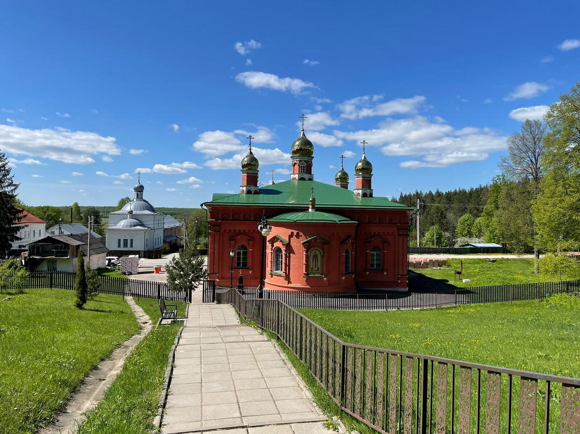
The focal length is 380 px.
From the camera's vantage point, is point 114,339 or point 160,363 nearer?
point 160,363

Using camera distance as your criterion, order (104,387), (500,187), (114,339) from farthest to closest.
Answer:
(500,187) > (114,339) > (104,387)

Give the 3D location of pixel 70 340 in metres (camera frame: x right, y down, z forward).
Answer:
(-4.72, 2.65, 8.13)

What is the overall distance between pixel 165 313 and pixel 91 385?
20.2 ft

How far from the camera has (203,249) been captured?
5128 cm

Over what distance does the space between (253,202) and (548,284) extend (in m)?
17.4

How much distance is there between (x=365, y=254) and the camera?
77.0 ft

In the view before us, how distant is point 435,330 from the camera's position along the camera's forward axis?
10602mm

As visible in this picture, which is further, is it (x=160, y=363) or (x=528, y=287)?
(x=528, y=287)

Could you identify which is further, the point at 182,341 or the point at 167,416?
the point at 182,341

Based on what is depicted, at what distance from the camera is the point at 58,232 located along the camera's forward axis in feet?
149

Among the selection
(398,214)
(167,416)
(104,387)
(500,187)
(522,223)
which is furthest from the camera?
(500,187)

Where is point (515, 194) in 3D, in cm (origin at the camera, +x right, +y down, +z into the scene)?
(2220, -224, 3716)

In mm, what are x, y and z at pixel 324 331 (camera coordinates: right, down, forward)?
(473, 1590, 5242)

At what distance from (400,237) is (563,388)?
70.6 feet

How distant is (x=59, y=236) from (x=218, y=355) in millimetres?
26277

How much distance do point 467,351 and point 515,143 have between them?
102 ft

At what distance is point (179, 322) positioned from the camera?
11523 millimetres

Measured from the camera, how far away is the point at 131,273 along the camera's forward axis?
101 feet

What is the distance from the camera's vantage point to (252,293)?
18.6 m

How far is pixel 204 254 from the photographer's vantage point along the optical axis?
4959cm

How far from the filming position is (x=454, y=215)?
3036 inches

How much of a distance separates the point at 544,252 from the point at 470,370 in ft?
100
